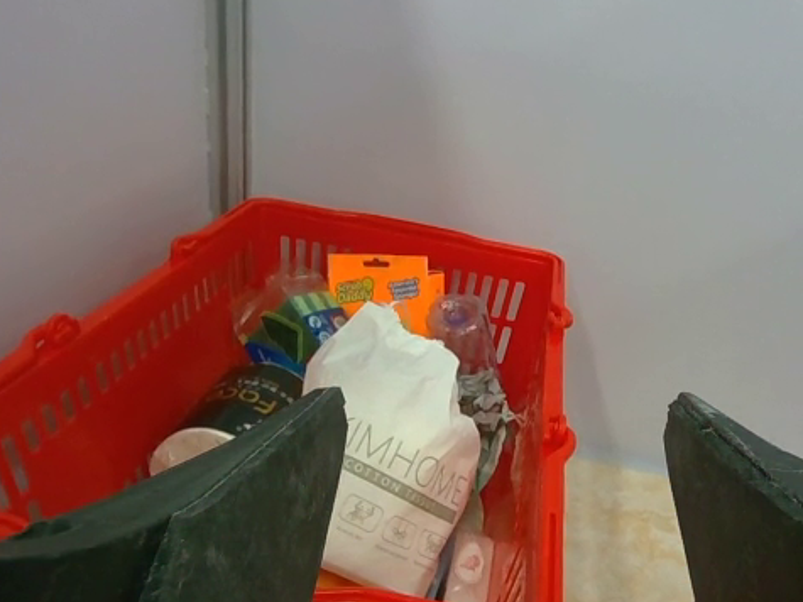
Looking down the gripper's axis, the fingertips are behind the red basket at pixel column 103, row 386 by 6.5 inches.
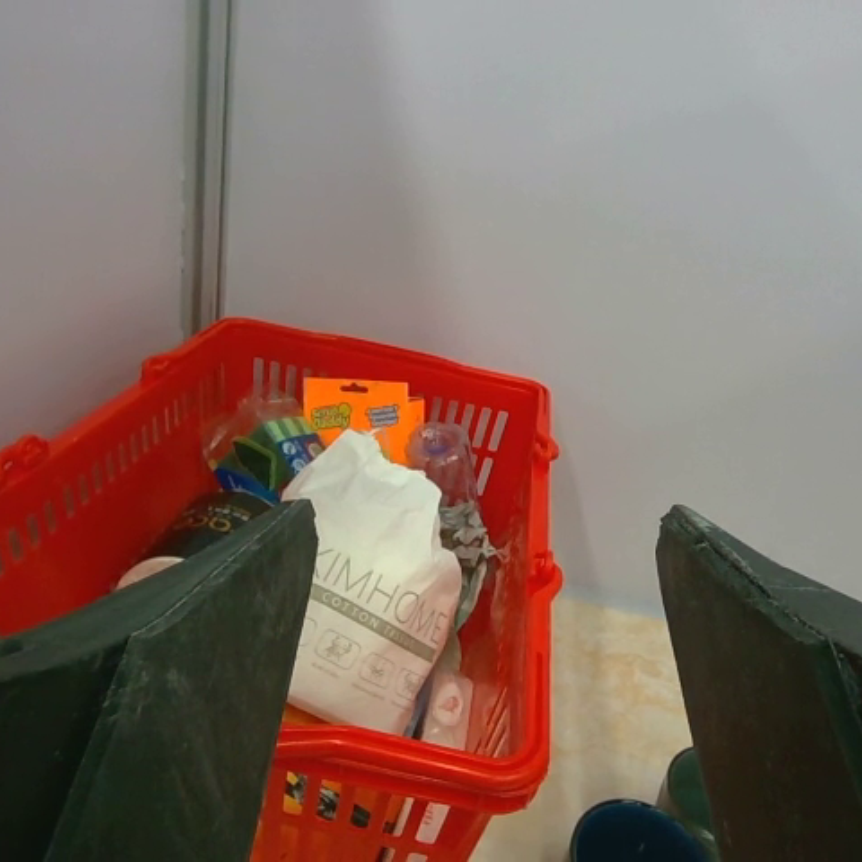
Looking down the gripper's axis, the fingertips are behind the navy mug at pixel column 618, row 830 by 0.5 inches.
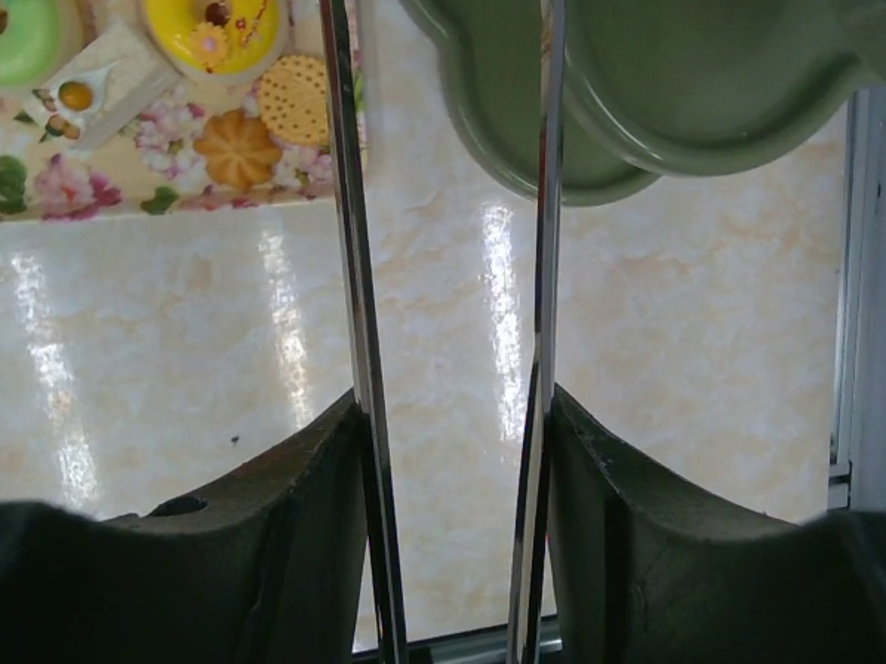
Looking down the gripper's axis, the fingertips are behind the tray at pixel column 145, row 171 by 7.4 inches.
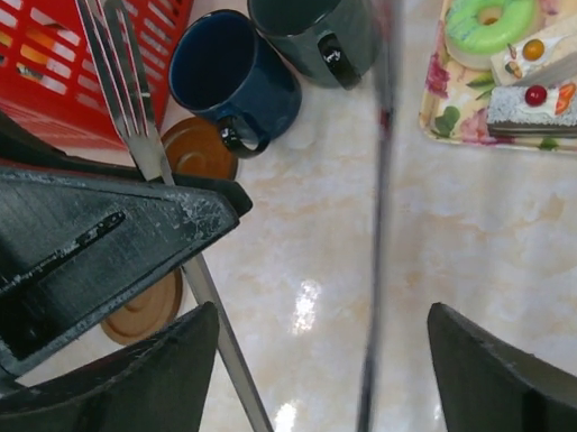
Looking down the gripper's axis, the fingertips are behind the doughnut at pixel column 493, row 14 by 10.3 inches.
